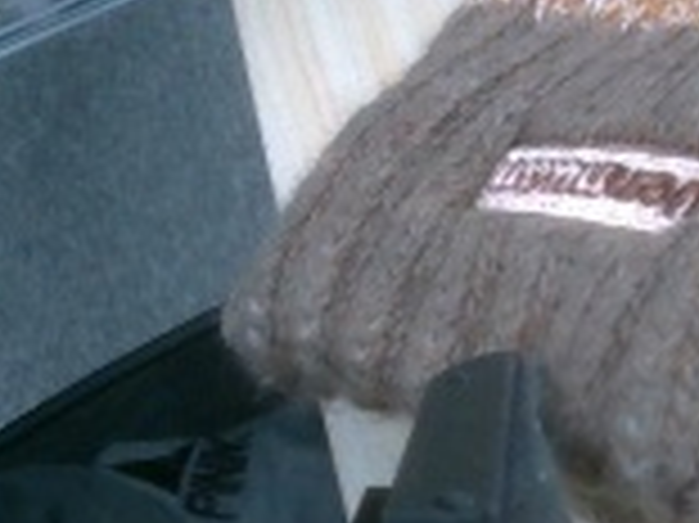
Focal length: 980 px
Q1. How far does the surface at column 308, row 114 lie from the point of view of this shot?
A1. 19.6 centimeters

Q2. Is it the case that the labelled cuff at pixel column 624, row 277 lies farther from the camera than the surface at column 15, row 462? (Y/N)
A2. N

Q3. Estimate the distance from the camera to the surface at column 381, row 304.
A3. 13.7 centimeters

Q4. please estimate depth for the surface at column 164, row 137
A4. 110.0 centimeters

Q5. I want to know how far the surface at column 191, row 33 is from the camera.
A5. 115.6 centimeters

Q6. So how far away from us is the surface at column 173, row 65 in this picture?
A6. 114.3 centimeters

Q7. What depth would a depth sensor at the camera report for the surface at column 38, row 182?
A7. 113.5 centimeters

